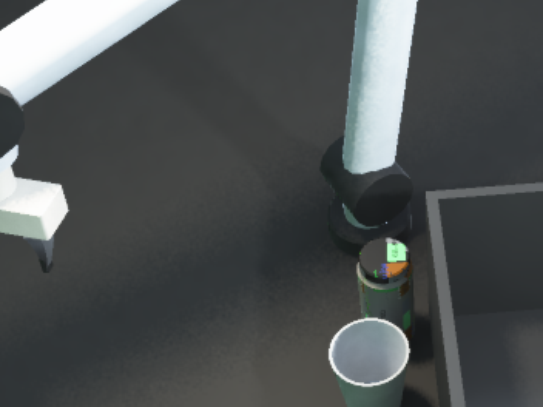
> Range to the cup near (370, 363)? Use m.
about 1.19 metres
> Range to point (114, 77)? Use m.
about 1.66 metres
> How far is point (400, 50) from where the picture was taken? Use m.
about 1.14 metres
